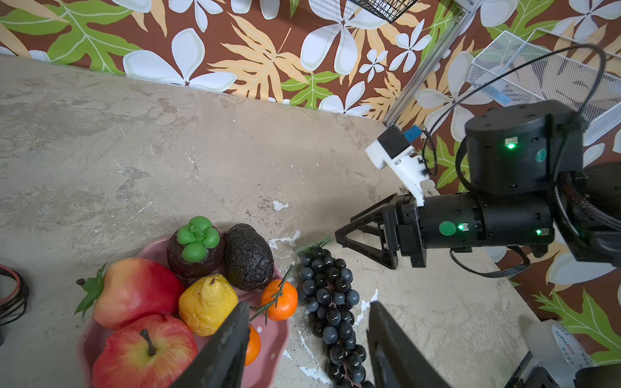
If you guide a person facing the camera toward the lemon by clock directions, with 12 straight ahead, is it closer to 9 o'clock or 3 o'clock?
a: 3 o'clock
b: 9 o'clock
a
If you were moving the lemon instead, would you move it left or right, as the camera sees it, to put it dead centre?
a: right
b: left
a
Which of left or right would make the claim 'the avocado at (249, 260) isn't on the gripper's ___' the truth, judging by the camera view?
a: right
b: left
a
